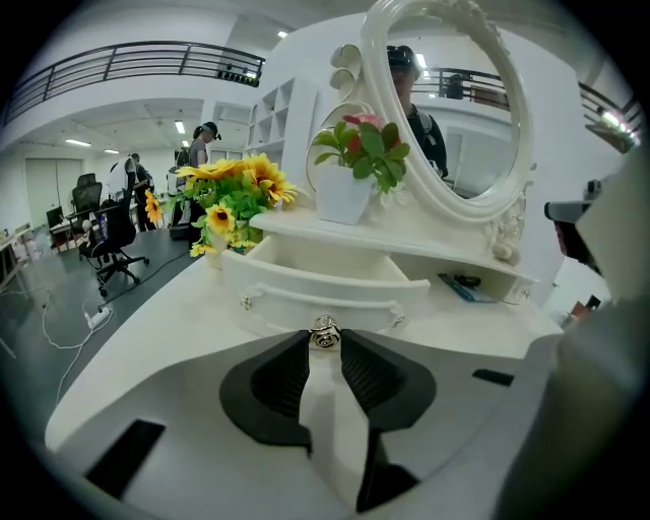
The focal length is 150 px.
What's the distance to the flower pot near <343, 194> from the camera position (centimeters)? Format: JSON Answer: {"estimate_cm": 17.8}
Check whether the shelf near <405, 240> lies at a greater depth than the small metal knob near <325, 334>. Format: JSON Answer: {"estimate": true}
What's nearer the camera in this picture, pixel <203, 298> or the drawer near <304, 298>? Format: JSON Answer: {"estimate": "drawer near <304, 298>"}
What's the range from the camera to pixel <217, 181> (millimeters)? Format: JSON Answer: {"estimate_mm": 156}
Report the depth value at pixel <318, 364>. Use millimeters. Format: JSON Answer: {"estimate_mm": 128}
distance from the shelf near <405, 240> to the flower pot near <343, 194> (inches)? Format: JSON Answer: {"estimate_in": 4.0}
